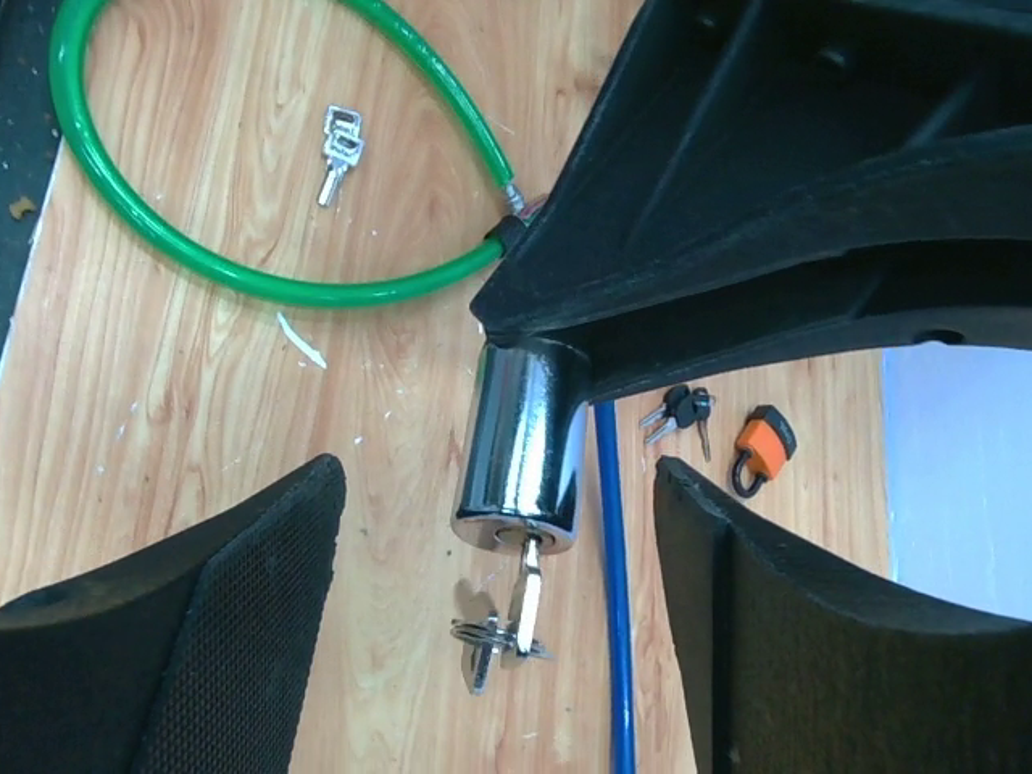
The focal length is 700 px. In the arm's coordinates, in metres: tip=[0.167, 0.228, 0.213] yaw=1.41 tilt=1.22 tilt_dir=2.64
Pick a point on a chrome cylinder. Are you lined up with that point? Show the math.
Chrome cylinder: pixel (526, 431)
Where the gripper would land, going straight down: (499, 474)
Gap right in the picture ≈ -0.006 m, ignoring height (the point only appears right of the landing spot because of the viewpoint)
Gap up in the picture ≈ 0.007 m
Picture right, in the arm's axes = (cos(yaw), sin(yaw)) = (cos(1.41), sin(1.41)) = (0.160, 0.987)
Picture up, in the arm's axes = (-sin(yaw), cos(yaw)) = (-0.987, 0.160)
Move = gap right · picture right + gap up · picture up = -0.006 · (0.160, 0.987) + 0.007 · (-0.987, 0.160) = (-0.008, -0.005) m
New position = tip + move = (0.167, 0.228) + (-0.008, -0.005) = (0.159, 0.223) m
Distance to move = √((-0.008)² + (-0.005)²) = 0.009 m
Lined up (within 0.02 m)? 0.009 < 0.02, so yes
